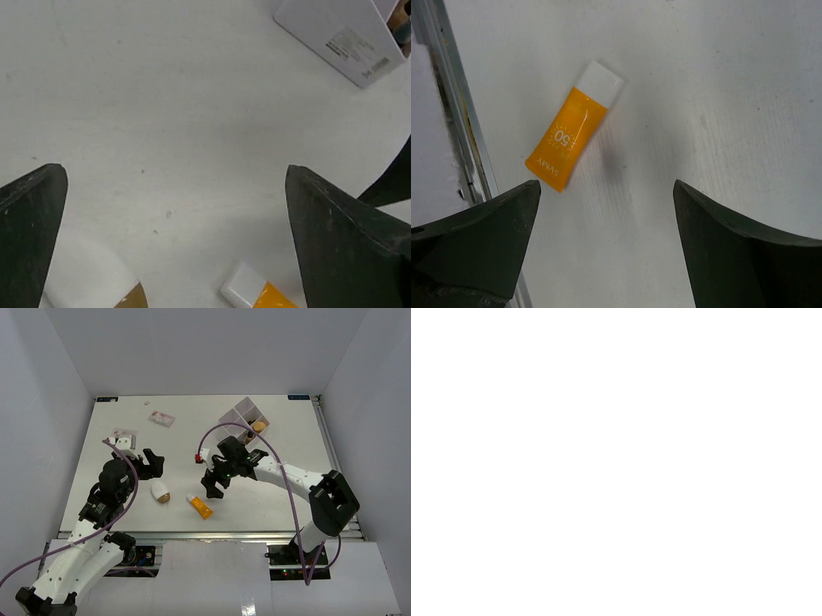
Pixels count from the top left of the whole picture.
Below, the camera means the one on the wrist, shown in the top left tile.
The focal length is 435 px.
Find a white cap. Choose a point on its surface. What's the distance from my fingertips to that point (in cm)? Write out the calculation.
Where the fingertips would meet: at (173, 174), depth ≈ 14.9 cm
White cap: at (244, 288), depth ≈ 36.3 cm
Forward = object depth - fingertip depth = 36.3 - 14.9 = 21.4 cm
Right of the fingertips ≈ 5.2 cm
Down from the fingertips ≈ 12.0 cm
Straight-line distance = √(forward² + right² + down²) = √(21.4² + 5.2² + 12.0²) = 25.1 cm
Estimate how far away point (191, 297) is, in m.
0.36
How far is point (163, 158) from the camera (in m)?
0.41
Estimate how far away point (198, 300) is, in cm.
36.6
